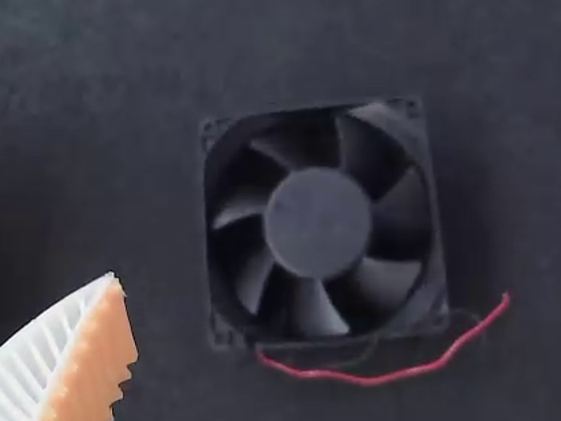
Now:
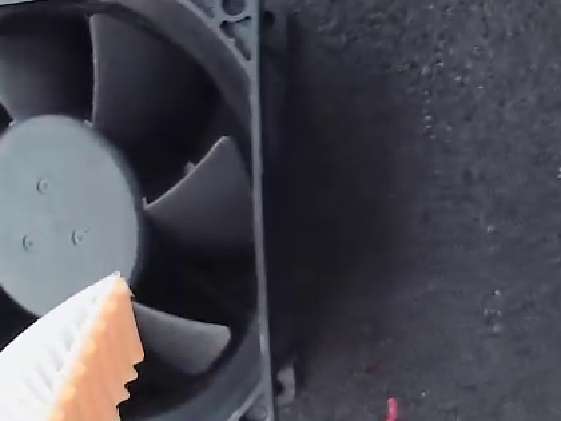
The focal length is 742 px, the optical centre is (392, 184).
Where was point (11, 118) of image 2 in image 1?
[287, 170]
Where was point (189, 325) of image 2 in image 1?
[399, 266]
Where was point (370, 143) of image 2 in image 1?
[471, 191]
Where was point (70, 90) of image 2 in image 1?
[321, 158]
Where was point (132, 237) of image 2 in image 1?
[368, 222]
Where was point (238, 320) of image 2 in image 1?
[425, 261]
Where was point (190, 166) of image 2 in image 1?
[391, 192]
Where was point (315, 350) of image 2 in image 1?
[455, 304]
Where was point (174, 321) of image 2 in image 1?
[391, 265]
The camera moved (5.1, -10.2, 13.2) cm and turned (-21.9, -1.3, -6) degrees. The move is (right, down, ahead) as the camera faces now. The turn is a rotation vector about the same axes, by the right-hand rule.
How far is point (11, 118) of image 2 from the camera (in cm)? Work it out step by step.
Match in image 1: (287, 170)
Lens distortion: too large to triangulate
Estimated depth ≈ 13.5 cm
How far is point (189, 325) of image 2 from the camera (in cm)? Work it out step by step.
Match in image 1: (399, 266)
Lens distortion: too large to triangulate
Estimated depth ≈ 13.8 cm
